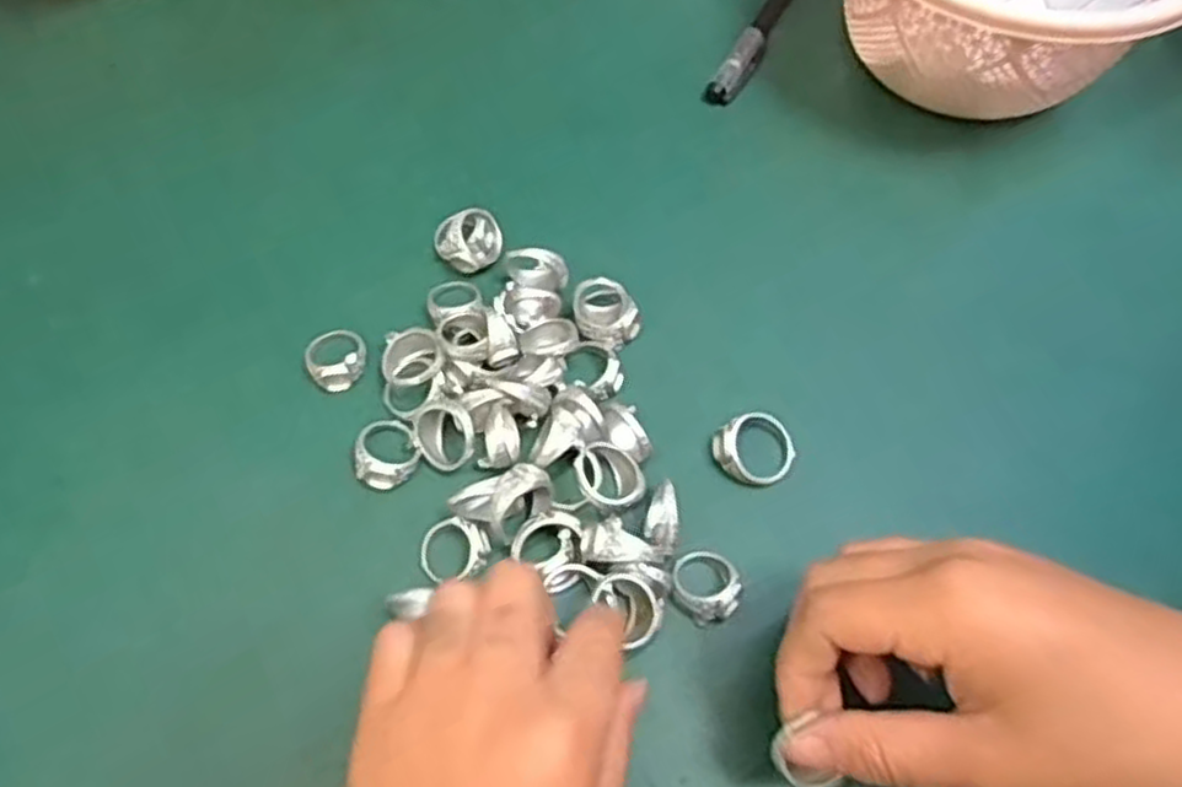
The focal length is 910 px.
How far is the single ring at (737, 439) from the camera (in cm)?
33.1
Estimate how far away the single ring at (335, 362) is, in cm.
36.0
